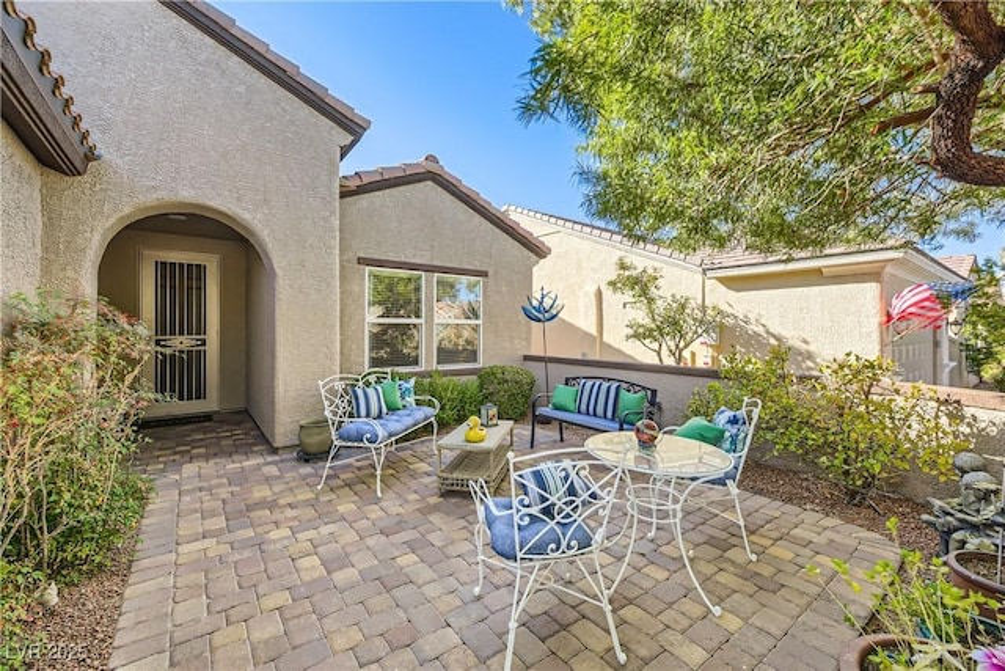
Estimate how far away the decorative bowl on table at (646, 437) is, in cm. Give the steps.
Edge pixels: (647, 419), (647, 451)
Actual size ≈ 29.3 cm
Size in the image = 451 − 419 = 32 px
Focal length ≈ 400 px
Distance = focal length × actual size ÷ size in the image = 400 × 29.3 ÷ 32 = 366.2 cm
